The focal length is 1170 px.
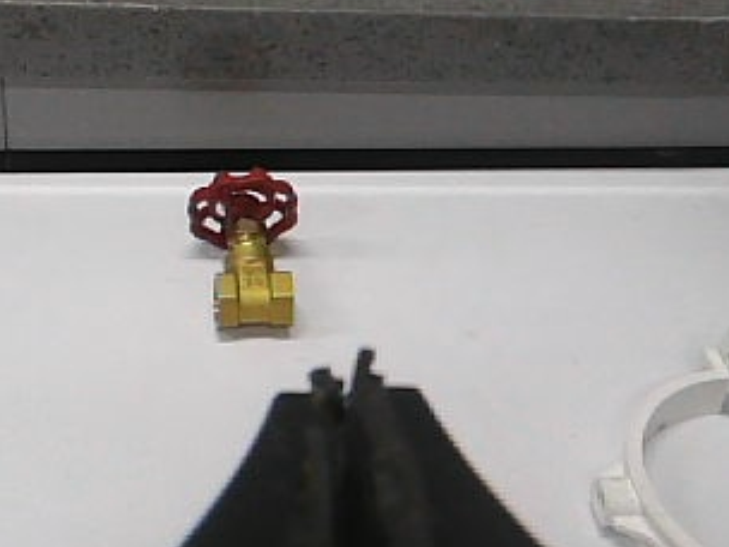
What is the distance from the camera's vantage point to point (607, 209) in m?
0.626

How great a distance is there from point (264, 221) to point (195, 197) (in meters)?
0.037

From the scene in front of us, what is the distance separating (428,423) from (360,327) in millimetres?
415

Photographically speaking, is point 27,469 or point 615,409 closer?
point 27,469

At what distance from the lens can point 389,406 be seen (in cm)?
11.8

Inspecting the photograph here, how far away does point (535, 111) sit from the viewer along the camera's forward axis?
633mm

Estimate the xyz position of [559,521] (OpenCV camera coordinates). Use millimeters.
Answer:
(73, 92, 450)

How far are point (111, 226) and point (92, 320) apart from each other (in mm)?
71

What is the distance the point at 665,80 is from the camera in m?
0.616

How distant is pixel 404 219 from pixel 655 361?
0.478ft

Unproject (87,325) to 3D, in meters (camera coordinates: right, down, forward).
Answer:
(-0.120, 0.022, 0.512)

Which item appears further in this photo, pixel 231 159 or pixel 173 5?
pixel 231 159

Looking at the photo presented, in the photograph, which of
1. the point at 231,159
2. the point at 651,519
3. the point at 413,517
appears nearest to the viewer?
the point at 413,517

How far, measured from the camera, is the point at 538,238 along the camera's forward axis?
0.599 m

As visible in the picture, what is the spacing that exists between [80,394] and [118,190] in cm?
15.1

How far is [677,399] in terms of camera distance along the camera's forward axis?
0.492 m

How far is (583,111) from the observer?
0.638 metres

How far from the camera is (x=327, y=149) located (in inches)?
24.72

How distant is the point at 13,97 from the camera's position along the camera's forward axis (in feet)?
1.890

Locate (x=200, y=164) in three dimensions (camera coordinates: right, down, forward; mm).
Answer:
(-87, -58, 621)

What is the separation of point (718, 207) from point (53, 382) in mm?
362

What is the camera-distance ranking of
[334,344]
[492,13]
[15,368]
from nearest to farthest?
[15,368] → [334,344] → [492,13]

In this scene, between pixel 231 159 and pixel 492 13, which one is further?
pixel 231 159
